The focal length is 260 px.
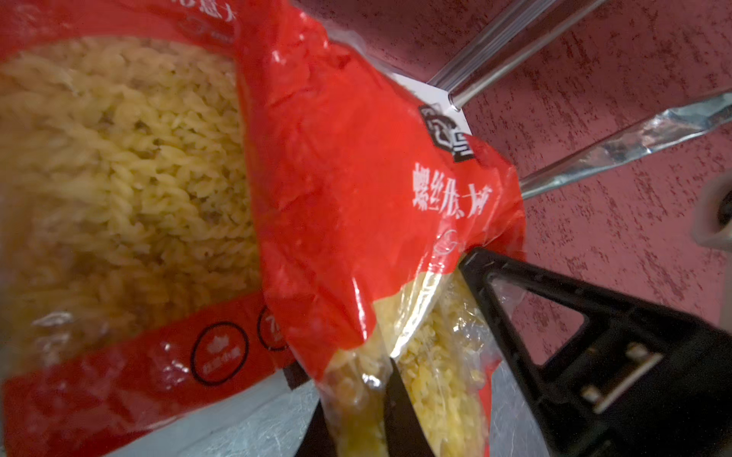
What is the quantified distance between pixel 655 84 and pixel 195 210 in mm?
544

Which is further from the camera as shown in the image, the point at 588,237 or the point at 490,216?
the point at 588,237

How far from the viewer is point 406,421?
0.063 m

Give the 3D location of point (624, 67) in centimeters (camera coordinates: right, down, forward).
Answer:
(36.9, -21.0, 36.3)

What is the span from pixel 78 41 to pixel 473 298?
19.2 centimetres

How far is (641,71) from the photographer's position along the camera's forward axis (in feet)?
1.151

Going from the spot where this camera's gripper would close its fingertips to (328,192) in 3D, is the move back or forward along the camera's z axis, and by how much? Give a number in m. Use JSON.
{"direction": "back", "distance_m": 0.020}

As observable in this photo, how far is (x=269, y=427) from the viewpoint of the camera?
18.8 cm

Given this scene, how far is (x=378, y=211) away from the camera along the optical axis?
8.3 centimetres

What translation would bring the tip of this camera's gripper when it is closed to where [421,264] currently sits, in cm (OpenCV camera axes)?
(2.3, -3.7, 0.5)

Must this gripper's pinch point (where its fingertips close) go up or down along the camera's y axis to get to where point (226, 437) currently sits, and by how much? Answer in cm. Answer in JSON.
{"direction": "down", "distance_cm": 8.1}

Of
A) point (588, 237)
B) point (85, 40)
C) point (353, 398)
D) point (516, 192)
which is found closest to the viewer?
point (353, 398)

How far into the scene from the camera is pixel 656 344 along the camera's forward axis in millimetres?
87

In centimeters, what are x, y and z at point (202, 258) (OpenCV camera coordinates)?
(-6.7, 1.2, 10.8)

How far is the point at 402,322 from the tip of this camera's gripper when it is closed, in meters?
0.023

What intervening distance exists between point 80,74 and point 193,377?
0.109 meters

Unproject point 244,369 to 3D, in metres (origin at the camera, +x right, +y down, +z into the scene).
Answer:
(-0.050, 0.056, 0.109)

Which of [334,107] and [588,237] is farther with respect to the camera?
[588,237]

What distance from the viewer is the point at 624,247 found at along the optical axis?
371 millimetres

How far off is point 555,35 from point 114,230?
0.444 metres

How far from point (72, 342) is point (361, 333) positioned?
3.56 inches

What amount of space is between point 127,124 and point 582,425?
195 millimetres

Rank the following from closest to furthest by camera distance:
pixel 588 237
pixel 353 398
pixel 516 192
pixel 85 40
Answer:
pixel 353 398 → pixel 85 40 → pixel 516 192 → pixel 588 237

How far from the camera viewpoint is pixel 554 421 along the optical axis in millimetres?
96

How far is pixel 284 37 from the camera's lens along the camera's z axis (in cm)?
8.6

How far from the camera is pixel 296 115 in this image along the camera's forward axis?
0.075 meters
